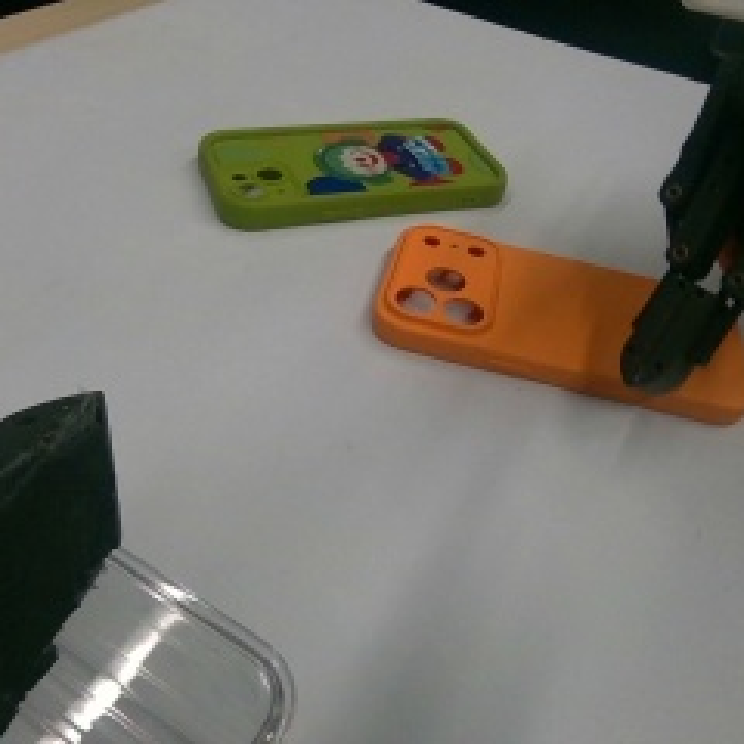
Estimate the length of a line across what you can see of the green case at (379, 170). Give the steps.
True size ≈ 15.3 cm
Edges: (207, 181), (497, 164)
Size in pixels = √((497 - 207)² + (181 - 164)²) = 290 px
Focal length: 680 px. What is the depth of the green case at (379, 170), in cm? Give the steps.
Depth = focal length × true size / size in pixels = 680 × 15.3 / 290 = 35.9 cm
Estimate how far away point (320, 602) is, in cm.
19.0
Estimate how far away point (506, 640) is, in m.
0.190
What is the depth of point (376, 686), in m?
0.176
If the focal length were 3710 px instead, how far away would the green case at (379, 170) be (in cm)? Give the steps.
Depth = focal length × true size / size in pixels = 3710 × 15.3 / 290 = 195.7 cm
